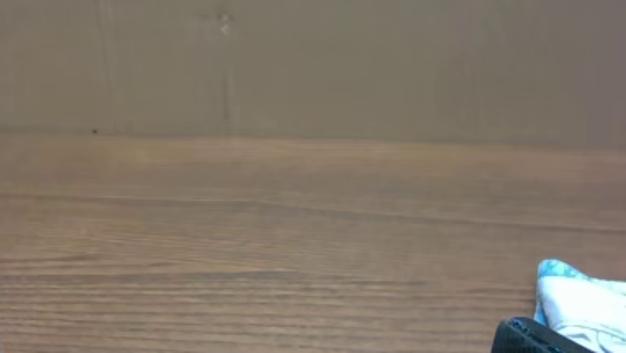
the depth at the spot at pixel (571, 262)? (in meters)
about 0.443 m
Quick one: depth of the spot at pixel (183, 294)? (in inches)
about 15.4 in
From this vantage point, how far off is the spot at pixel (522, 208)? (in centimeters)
about 51.4 cm
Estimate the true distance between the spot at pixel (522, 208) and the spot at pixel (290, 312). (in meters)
about 0.254 m
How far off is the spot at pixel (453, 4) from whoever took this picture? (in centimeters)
about 57.2 cm
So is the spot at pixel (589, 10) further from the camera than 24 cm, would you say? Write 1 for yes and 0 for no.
1
